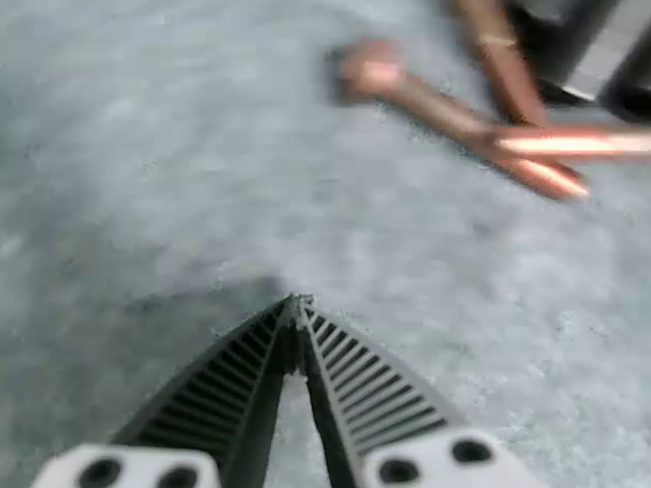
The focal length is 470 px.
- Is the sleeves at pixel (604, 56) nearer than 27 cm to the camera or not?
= yes
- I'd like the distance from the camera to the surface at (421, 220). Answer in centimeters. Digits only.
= 13.4
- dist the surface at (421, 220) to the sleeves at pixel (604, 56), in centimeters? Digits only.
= 6.8
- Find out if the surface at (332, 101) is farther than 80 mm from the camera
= yes
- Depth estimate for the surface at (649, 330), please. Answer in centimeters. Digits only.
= 12.7
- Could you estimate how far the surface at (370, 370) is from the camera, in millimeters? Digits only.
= 97
